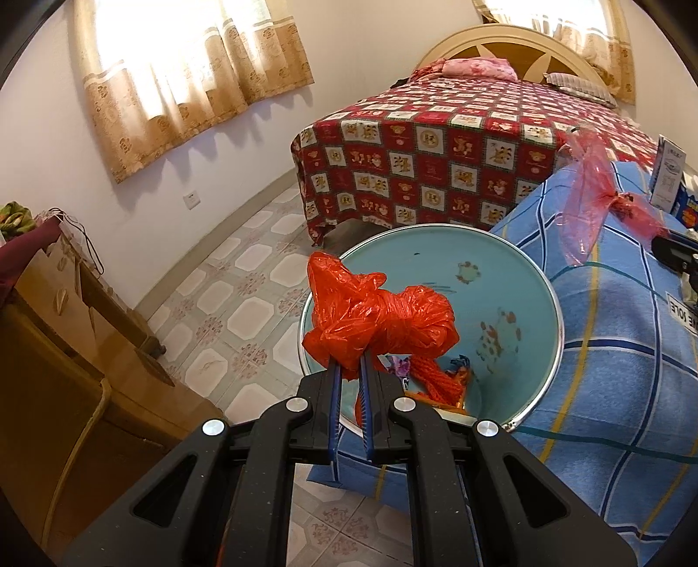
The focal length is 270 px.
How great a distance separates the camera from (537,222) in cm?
26.8

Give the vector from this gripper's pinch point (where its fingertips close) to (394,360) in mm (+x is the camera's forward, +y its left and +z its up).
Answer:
(242, -65, -71)

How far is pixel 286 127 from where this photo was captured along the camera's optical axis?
1669 mm

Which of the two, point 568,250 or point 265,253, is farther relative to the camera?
point 265,253

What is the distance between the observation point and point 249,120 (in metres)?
1.410

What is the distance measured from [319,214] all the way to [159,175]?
0.929 meters

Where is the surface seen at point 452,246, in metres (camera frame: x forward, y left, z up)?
(0.275, -0.112, 0.044)

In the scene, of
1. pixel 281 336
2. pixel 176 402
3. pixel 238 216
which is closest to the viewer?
pixel 176 402

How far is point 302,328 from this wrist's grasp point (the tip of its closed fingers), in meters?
0.092

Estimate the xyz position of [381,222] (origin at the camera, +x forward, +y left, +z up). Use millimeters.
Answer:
(986, -121, 243)

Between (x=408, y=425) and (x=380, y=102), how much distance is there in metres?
1.108

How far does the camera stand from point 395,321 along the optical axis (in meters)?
0.122

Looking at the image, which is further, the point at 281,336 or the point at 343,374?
the point at 281,336

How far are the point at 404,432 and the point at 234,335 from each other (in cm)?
108.3

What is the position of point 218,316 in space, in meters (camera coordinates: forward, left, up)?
(1.115, 0.593, -0.136)

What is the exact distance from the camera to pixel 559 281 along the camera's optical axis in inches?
8.01

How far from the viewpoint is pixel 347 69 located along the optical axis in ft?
6.233

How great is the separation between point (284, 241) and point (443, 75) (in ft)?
5.582

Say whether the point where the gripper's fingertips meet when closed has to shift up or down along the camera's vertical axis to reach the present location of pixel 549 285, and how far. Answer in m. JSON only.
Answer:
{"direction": "up", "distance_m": 0.036}

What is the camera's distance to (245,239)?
1499mm

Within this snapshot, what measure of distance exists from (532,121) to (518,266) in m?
0.618

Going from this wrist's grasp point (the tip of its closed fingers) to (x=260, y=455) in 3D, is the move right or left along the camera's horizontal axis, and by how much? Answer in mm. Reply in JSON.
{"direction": "left", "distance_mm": 21}

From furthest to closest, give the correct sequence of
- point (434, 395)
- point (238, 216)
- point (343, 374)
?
point (238, 216) > point (434, 395) > point (343, 374)

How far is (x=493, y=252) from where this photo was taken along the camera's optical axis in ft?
0.797

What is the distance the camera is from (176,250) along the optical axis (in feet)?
4.299

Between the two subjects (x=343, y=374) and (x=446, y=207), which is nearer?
(x=343, y=374)

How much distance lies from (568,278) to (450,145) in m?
0.566
